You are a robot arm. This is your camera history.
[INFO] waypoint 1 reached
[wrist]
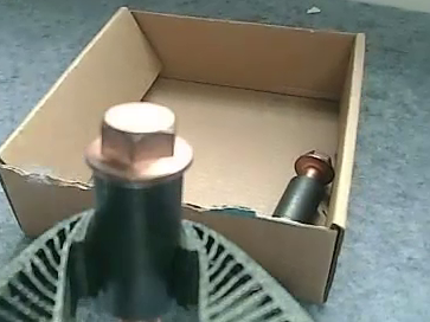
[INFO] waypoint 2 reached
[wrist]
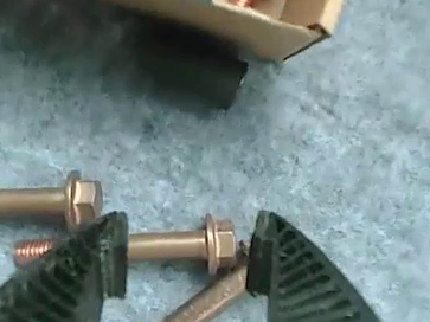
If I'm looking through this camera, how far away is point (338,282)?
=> 10.5 cm
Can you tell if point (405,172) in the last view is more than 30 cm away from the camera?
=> no
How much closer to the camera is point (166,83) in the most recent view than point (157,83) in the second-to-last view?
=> 17.6 cm
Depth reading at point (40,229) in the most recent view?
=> 18.3 cm
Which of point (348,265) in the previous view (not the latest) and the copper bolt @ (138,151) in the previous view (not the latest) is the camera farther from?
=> point (348,265) in the previous view (not the latest)
